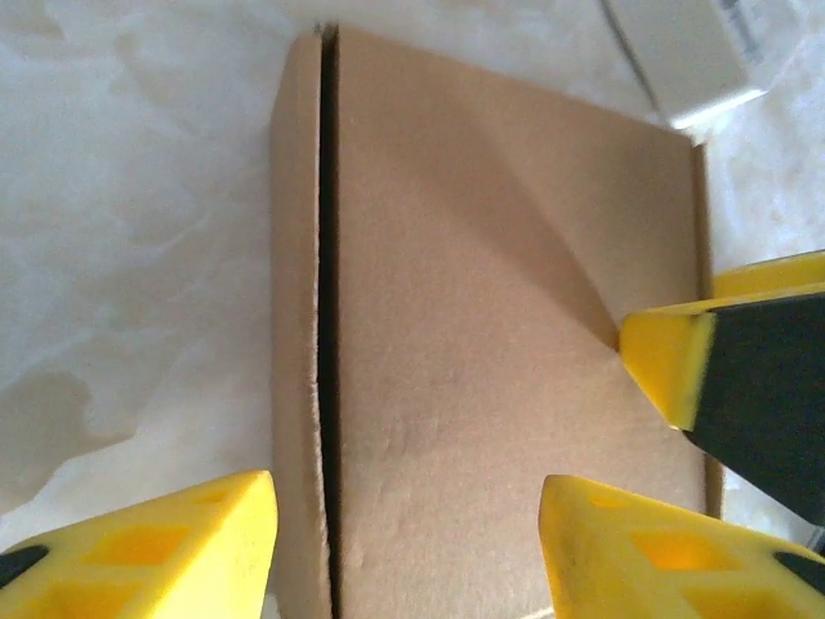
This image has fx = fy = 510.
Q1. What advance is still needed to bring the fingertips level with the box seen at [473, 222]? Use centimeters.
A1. 7 centimeters

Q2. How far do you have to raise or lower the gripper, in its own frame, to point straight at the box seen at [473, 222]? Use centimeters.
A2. up 3 centimeters

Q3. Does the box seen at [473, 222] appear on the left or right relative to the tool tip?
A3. right

